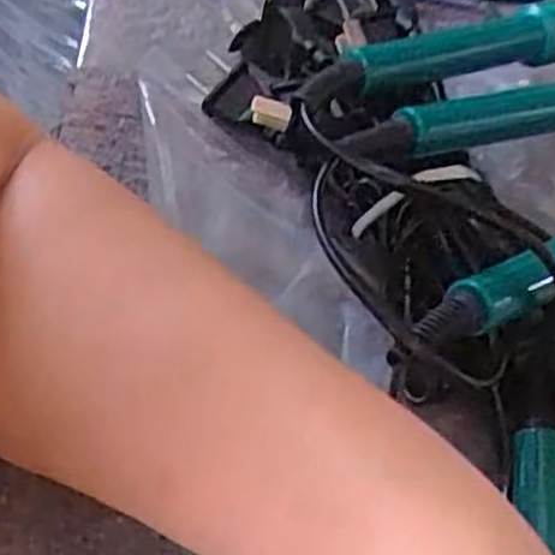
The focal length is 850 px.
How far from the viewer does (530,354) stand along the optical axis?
11.00 inches

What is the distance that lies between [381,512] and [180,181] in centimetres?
17.4

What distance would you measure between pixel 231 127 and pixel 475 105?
0.094 metres

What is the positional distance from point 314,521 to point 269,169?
0.173 m

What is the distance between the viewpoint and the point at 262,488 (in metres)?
0.202

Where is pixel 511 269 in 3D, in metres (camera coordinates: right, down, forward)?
(0.067, -0.002, 0.256)

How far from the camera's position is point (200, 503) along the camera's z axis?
0.689 ft

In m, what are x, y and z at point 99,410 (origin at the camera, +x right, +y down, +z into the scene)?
(-0.048, 0.036, 0.223)

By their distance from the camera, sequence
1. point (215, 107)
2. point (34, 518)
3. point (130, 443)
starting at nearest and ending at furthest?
point (130, 443) → point (34, 518) → point (215, 107)

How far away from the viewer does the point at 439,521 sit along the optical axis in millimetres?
192

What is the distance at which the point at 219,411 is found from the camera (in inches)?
8.48

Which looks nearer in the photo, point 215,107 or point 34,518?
point 34,518

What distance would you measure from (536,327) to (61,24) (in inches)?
20.42

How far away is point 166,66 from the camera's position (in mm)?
353

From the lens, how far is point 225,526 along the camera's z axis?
20.8 centimetres

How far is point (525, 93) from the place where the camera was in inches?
12.52

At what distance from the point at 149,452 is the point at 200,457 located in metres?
0.014

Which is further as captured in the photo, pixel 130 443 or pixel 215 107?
pixel 215 107

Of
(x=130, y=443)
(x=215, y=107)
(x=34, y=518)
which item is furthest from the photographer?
(x=215, y=107)

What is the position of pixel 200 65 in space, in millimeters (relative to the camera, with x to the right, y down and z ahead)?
(-33, -88, 356)

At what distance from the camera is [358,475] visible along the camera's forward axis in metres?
0.198

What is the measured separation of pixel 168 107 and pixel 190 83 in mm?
14
